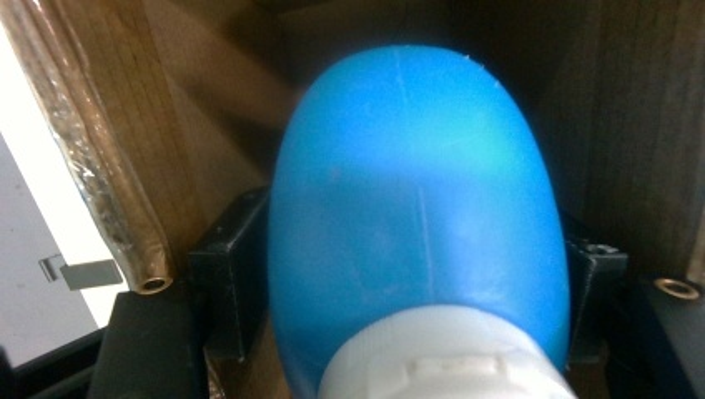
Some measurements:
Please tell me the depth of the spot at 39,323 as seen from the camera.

That's 32 cm.

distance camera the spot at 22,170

About 25 cm from the camera.

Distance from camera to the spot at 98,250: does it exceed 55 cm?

No.

